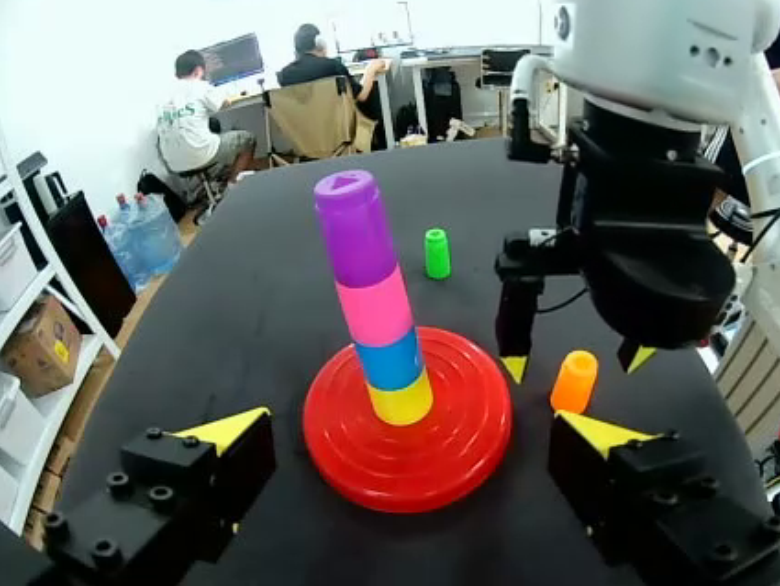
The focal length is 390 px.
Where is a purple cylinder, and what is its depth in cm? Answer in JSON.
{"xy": [349, 210], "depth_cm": 18.3}
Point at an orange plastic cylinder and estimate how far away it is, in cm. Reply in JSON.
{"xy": [579, 371], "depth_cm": 25.9}
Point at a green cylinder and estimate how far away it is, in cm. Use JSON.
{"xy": [435, 237], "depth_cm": 42.3}
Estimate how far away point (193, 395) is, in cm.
34.3
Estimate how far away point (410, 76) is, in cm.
260.0
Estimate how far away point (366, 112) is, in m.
2.096
